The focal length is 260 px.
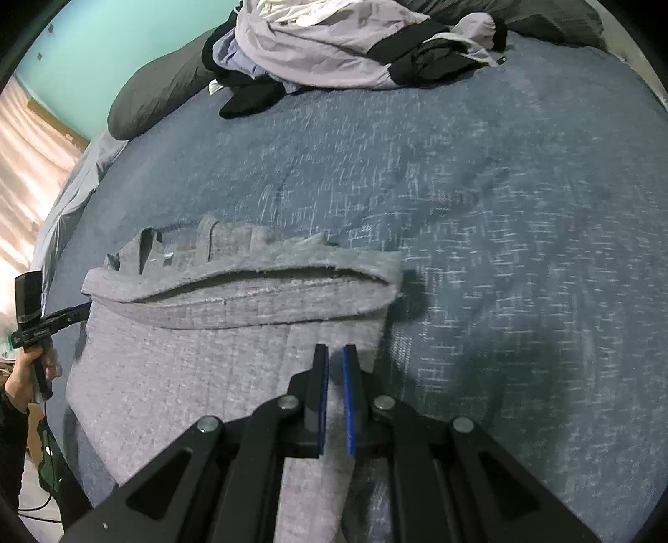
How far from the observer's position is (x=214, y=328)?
0.559ft

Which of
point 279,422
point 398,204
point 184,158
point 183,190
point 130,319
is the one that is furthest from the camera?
point 184,158

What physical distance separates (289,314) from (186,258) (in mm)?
149

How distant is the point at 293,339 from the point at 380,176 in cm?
14.6

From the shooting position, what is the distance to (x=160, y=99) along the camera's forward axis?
535 mm

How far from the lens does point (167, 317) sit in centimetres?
18.3

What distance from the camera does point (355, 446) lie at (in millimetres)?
65

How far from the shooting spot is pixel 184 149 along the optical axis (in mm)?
387

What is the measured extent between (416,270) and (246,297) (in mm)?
108

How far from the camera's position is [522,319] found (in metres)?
0.126

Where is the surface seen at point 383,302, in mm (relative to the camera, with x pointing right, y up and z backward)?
(26, -8, -132)

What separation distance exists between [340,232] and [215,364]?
0.132 m

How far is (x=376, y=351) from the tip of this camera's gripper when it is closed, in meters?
0.024

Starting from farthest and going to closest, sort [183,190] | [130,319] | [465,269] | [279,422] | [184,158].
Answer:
[184,158], [183,190], [130,319], [465,269], [279,422]

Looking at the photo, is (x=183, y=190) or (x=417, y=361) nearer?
(x=417, y=361)

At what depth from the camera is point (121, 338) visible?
0.217 metres

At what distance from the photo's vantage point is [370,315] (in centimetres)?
14.2

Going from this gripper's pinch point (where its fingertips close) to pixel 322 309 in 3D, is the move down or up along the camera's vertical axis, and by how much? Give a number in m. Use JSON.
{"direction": "up", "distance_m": 0.024}

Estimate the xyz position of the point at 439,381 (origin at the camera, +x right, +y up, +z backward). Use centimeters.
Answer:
(6.1, -5.5, -13.3)

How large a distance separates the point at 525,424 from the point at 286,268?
168 mm

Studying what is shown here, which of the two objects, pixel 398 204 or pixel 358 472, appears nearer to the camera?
pixel 358 472

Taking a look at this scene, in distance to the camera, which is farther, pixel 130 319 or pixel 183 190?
pixel 183 190

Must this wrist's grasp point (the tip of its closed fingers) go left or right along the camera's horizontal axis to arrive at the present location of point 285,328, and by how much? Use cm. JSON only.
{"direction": "left", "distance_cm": 3.0}

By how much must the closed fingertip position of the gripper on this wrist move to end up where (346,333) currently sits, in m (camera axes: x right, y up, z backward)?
(0.006, 0.011, -0.010)

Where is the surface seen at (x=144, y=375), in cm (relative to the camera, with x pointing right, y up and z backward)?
(-17.6, -8.3, -18.3)

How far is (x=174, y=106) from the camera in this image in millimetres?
576

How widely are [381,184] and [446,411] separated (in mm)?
170
